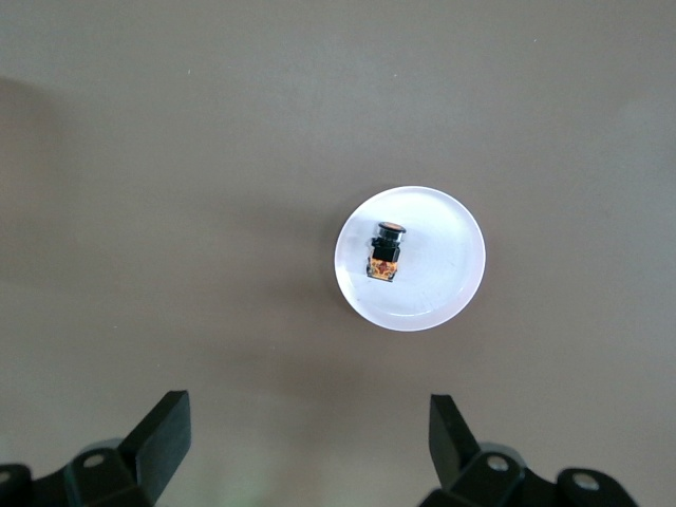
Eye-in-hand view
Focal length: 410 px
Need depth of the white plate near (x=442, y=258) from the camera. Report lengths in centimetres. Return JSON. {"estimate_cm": 51.5}
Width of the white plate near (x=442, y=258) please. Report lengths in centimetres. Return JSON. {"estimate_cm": 18.4}
